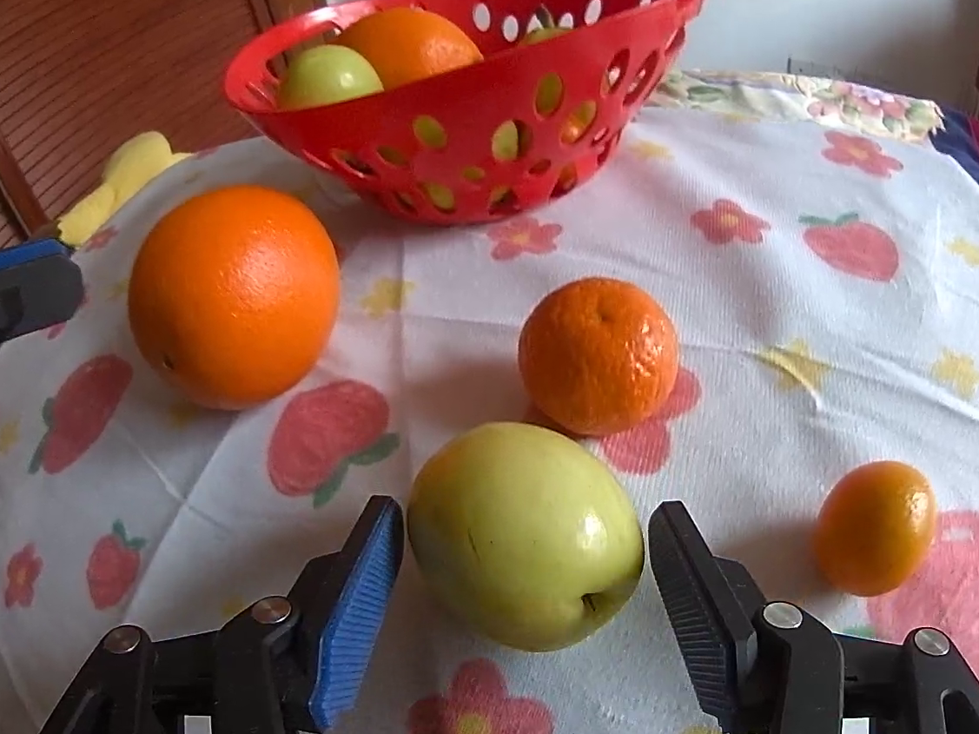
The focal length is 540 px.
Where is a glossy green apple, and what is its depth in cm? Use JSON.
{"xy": [526, 533], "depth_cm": 9.8}
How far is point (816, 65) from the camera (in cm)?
150.0
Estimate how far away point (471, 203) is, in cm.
22.6
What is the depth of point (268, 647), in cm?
6.5
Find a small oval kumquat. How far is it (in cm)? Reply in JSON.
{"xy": [877, 525], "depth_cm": 10.1}
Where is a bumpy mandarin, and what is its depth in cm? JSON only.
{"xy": [599, 353], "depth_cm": 13.7}
